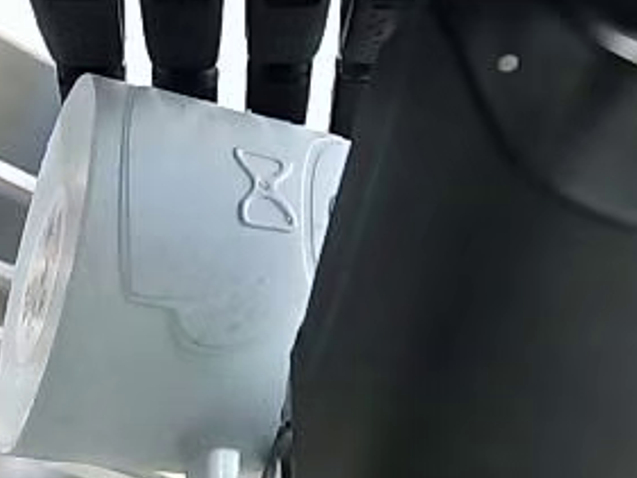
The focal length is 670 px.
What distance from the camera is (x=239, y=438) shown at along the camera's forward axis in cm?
10.1

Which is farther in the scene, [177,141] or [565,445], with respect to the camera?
[177,141]

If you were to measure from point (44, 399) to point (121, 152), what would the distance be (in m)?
0.038

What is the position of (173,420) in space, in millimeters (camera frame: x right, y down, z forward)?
(-21, 27, 99)

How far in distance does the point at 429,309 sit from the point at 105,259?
5.8 centimetres

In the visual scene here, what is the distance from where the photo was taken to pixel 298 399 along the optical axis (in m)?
0.065

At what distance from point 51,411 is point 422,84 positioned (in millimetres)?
76

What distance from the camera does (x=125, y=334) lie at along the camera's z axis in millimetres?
96

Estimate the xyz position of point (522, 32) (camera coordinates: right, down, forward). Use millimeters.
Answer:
(13, -13, 44)

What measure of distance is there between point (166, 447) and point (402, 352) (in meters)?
0.060

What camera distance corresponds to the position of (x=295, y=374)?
6.6cm

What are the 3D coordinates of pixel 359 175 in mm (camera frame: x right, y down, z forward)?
(3, -5, 54)

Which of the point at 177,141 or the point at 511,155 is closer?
the point at 511,155

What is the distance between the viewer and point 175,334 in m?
0.097

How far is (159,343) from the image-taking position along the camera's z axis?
0.097 meters

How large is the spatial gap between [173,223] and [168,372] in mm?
22

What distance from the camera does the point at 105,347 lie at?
0.095 m

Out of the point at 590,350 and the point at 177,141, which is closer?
the point at 590,350

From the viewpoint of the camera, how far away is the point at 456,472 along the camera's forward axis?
0.056 metres

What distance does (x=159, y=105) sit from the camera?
4.29 inches
